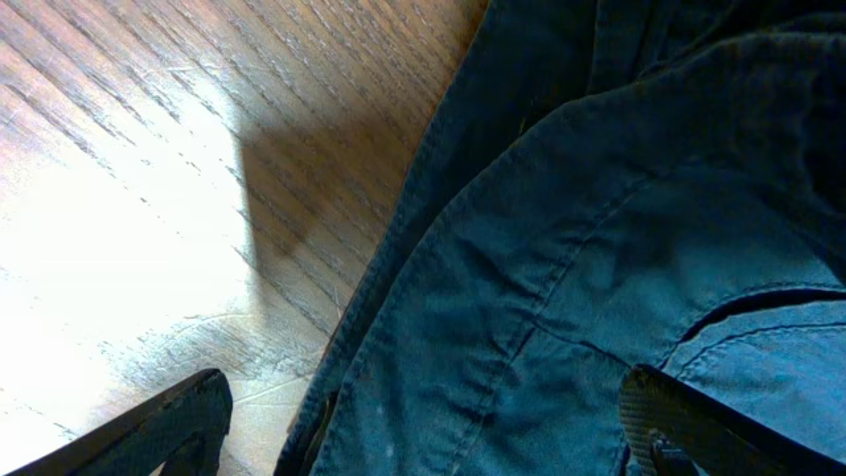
L/R of the cloth near x=615, y=237 w.r.t. gripper	right
sensor-to-cloth near x=615, y=237 distance (cm)	14
